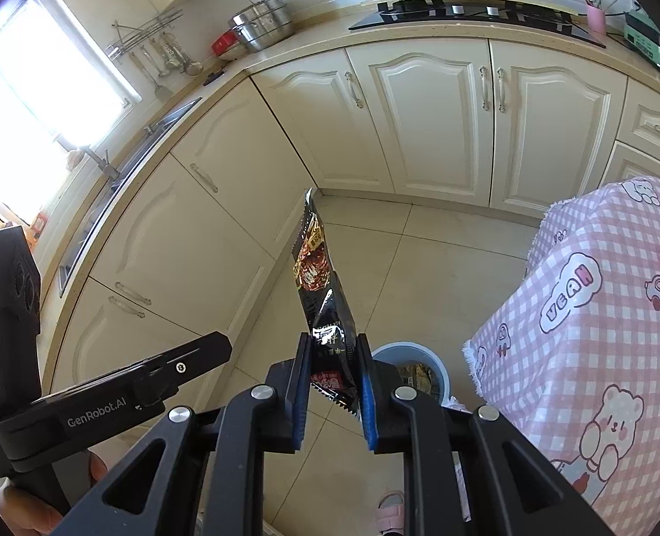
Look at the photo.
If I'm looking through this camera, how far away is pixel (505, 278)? about 847 millimetres
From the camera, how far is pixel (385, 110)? about 759 millimetres
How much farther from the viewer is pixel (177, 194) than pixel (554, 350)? about 533 millimetres
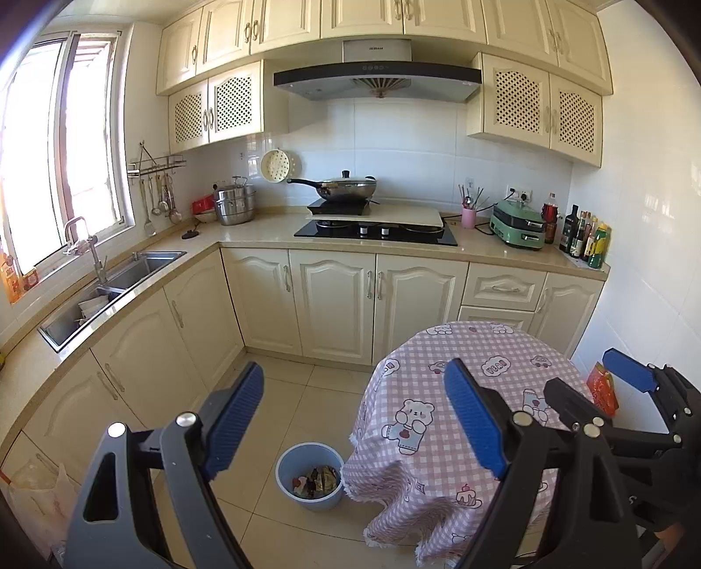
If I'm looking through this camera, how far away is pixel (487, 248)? about 1111 millimetres
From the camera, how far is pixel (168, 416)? about 910 millimetres
